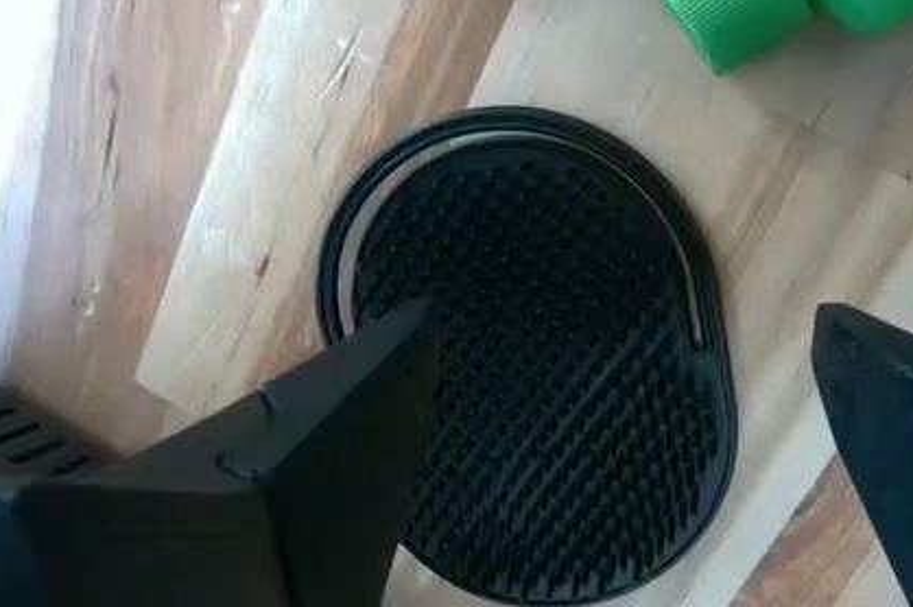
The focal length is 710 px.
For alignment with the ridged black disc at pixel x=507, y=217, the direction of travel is left.
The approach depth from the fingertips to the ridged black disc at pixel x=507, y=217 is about 1.2 inches.
